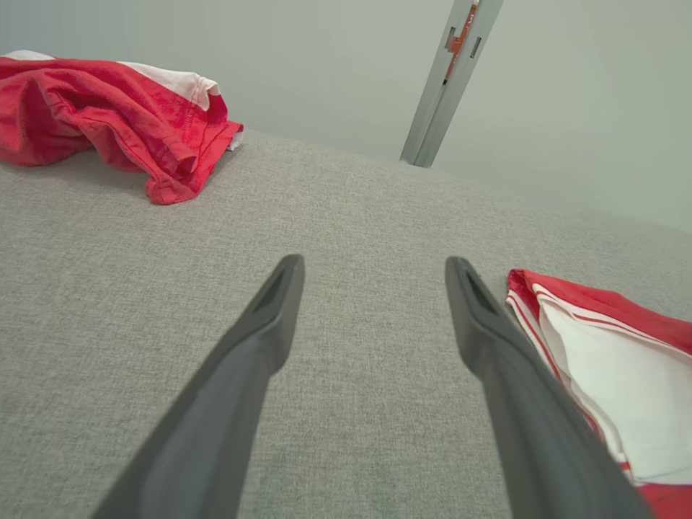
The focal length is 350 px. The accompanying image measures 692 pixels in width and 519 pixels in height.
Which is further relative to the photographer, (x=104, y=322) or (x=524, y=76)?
(x=524, y=76)

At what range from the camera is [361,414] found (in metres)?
0.187

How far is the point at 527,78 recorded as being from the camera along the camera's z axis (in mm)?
629

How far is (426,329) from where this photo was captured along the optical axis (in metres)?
0.234

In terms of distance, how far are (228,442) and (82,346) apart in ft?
0.540

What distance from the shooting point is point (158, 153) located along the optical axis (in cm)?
25.4

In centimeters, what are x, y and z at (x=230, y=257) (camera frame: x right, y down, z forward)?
(-7.8, -0.2, 24.2)

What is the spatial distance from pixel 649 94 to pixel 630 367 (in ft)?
2.314

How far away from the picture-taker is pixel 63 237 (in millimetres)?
227

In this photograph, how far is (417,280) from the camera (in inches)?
10.44

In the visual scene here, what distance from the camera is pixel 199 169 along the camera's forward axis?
295 millimetres

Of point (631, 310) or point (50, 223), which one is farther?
point (631, 310)

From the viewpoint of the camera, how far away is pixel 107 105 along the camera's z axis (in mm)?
237

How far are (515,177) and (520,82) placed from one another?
0.209 m

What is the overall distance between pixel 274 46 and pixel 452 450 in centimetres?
65.5

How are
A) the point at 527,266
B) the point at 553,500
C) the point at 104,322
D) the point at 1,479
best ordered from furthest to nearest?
1. the point at 527,266
2. the point at 104,322
3. the point at 1,479
4. the point at 553,500

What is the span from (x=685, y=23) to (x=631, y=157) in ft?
0.876

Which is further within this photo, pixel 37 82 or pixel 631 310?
pixel 631 310

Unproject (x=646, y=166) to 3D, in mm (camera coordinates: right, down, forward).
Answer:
(689, -213, 746)

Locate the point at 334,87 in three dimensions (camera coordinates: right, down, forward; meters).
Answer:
(-0.020, -0.323, 0.645)

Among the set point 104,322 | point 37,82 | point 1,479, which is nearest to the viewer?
point 1,479

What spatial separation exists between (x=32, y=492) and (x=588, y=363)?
304 mm

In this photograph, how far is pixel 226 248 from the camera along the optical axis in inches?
9.76
